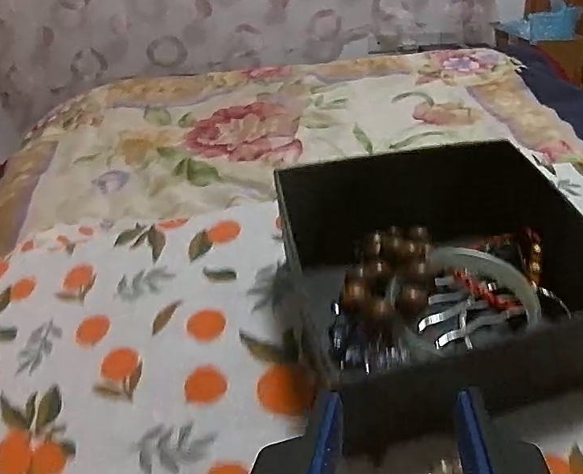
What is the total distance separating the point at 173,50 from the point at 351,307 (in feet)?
6.423

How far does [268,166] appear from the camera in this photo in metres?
0.921

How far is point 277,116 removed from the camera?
1102 millimetres

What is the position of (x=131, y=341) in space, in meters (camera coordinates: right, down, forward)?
(-0.084, 0.051, 0.243)

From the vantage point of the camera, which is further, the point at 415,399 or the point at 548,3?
the point at 548,3

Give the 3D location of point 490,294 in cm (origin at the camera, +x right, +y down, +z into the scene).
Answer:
(9.3, 2.7, 21.7)

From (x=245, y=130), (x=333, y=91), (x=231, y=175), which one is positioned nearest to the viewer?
(x=231, y=175)

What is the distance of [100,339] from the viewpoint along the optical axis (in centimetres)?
24.8

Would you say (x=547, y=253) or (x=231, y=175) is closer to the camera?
(x=547, y=253)

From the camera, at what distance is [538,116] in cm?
99.8

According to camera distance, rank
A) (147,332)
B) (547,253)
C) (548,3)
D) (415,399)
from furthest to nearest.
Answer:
1. (548,3)
2. (147,332)
3. (547,253)
4. (415,399)

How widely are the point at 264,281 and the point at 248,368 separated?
0.057m

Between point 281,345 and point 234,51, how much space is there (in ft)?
6.352

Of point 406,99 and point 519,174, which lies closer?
point 519,174

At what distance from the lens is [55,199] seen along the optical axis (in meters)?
0.854

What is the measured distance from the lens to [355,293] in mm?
204

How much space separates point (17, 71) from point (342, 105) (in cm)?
153.5

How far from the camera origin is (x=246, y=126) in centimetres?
108.6

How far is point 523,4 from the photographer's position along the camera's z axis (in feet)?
6.431

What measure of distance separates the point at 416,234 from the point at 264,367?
108mm

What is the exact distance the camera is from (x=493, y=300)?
8.46 inches

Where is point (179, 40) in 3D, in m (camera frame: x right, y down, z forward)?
(-0.487, -0.798, 1.894)

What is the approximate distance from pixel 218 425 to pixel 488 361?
0.379 feet
